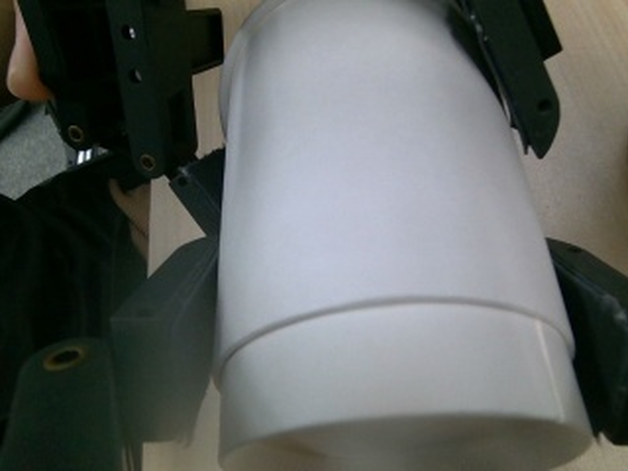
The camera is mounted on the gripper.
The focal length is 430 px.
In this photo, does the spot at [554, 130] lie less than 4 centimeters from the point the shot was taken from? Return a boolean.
False

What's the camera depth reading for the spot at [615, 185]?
Around 14.3 centimeters.

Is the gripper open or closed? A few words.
Open, around a white object

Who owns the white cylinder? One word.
Unknown

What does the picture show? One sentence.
A large white cylindrical object sits between dark gripper fingers, above a light wood-look surface.

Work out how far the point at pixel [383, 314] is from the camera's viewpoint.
Around 5.2 centimeters.

